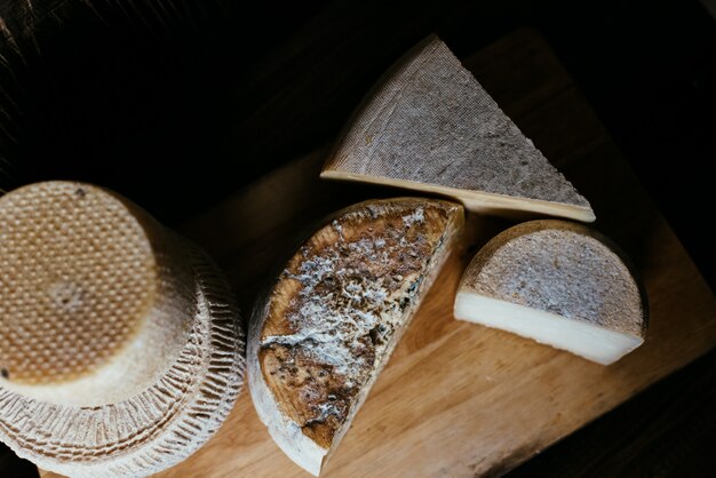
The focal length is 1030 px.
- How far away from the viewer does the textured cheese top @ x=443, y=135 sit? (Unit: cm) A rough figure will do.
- The textured cheese top @ x=443, y=135 appears at a camera distance of 71 centimeters.
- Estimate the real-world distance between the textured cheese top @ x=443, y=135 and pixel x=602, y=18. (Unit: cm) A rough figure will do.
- distance from the textured cheese top @ x=443, y=135 to pixel x=602, y=18 is roughly 28 centimeters
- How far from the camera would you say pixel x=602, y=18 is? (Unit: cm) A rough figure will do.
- The camera is separated from pixel x=602, y=18 by 91 centimeters.
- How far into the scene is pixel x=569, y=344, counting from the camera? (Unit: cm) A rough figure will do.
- From the viewpoint of this photo, pixel x=569, y=344 is 77 centimeters away.
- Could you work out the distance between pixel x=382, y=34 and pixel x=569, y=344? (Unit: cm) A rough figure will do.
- A string stretched from pixel x=382, y=34 to pixel x=569, y=344 would measure 29 centimeters.
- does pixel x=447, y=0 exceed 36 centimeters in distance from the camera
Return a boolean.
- True
